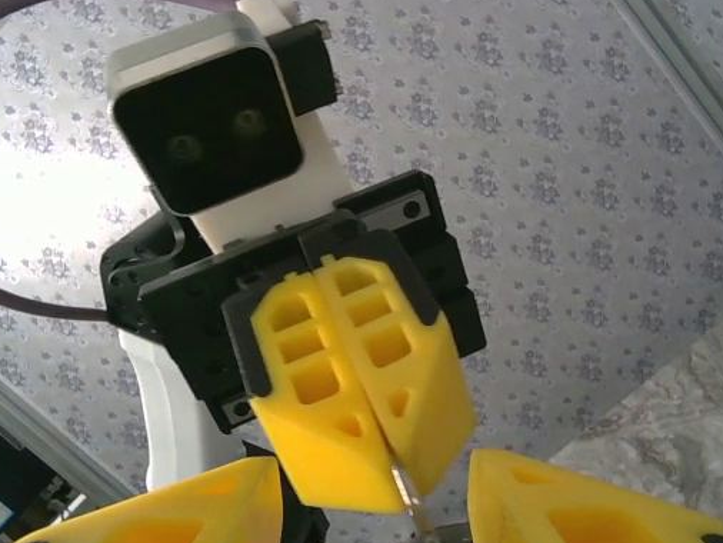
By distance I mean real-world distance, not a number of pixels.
What's the spatial distance between point (163,226) and point (683,335)?
0.807 m.
distance camera point (683,335)
0.831 m.
In terms of distance from the camera, does point (513,113) exceed point (163,226)?
Yes.
